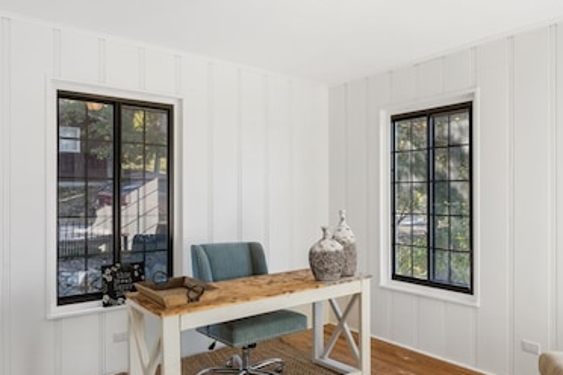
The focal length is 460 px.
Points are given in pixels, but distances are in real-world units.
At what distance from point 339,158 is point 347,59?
1.11 metres

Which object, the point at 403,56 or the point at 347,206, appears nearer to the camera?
the point at 403,56

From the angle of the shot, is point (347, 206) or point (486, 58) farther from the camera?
point (347, 206)

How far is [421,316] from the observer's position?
12.9 ft

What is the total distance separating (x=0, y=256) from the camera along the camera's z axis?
10.4ft

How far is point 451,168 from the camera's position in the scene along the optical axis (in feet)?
12.6

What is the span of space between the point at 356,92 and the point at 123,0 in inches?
95.7

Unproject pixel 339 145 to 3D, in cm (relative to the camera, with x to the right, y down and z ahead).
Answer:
(62, -43, 480)

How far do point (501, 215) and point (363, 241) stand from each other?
1.47m

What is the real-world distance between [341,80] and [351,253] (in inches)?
86.8

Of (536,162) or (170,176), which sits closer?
(536,162)

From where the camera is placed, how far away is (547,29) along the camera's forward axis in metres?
3.08

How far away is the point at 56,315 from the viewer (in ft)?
10.9

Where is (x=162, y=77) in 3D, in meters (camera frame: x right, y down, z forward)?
(-0.94, -0.88, 3.83)

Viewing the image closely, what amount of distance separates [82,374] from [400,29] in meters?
3.38

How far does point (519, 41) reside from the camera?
10.6ft

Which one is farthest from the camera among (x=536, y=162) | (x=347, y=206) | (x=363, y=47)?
(x=347, y=206)

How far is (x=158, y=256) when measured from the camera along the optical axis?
154 inches

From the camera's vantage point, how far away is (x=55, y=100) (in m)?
3.39

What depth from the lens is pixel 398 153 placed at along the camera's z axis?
4.32 meters

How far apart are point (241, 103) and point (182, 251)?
4.70 ft

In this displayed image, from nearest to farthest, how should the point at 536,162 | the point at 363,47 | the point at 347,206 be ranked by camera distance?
1. the point at 536,162
2. the point at 363,47
3. the point at 347,206

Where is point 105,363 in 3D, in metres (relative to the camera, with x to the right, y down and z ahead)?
(-1.29, 1.31, 3.52)
